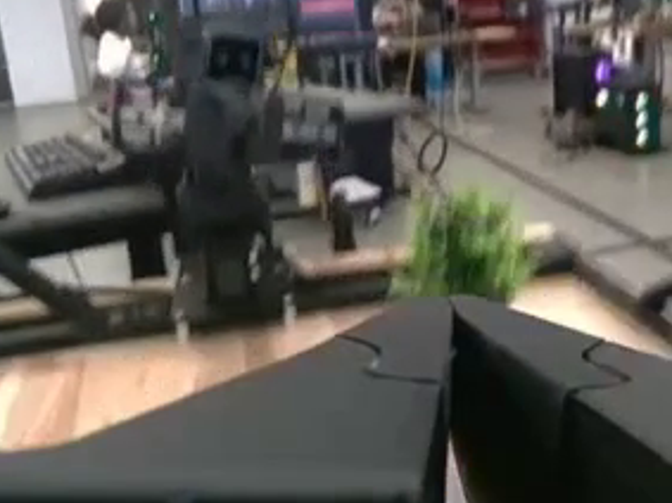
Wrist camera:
Q: The surface at (257, 100) to the surface at (566, 418), how far?
A: 21.3 inches
Q: is the camera less than 2 inches away from the surface at (476, 454)
(Y/N)
A: N
Q: Tell me whether the surface at (362, 51) is closer to the camera than the surface at (601, 103). (Y/N)
A: Y
Q: Kindly provide the distance between the surface at (58, 376) and the surface at (362, 51).
A: 23.3 inches
Q: Distance of the surface at (257, 100) from the lens?
A: 23.0 inches
Q: camera to the surface at (668, 271) distance pls
A: 120.8 inches
